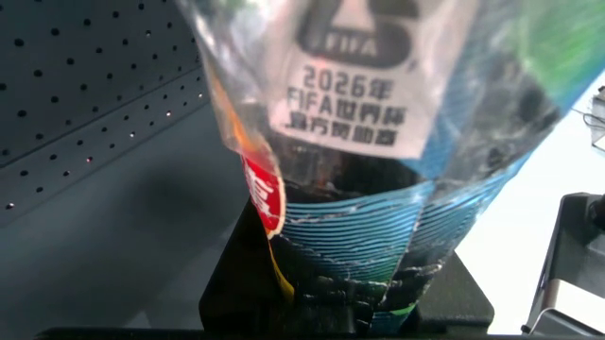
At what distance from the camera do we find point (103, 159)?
0.333 metres

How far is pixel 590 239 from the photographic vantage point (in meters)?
0.364

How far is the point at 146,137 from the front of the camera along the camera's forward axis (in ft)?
1.201
